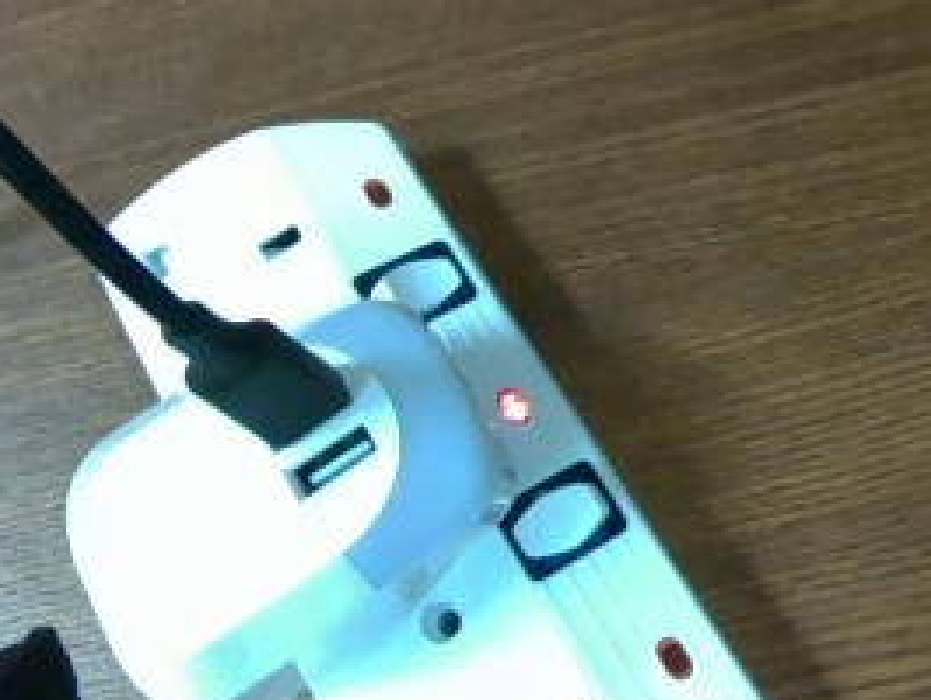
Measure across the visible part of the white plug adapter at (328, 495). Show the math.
Actual size: about 6.7 cm
Endpoints: (98, 614), (481, 418)
Size in the image = sqrt((481 - 98)^2 + (614 - 418)^2) = 430 px
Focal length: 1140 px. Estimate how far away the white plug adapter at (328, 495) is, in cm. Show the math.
Distance from the camera = focal length * actual size / size in the image = 1140 * 6.7 / 430 = 17.8 cm
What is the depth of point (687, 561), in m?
0.220
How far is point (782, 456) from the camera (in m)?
0.225
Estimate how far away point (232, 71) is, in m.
0.272
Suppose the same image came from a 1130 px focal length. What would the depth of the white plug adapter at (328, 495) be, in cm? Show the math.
Distance from the camera = focal length * actual size / size in the image = 1130 * 6.7 / 430 = 17.6 cm
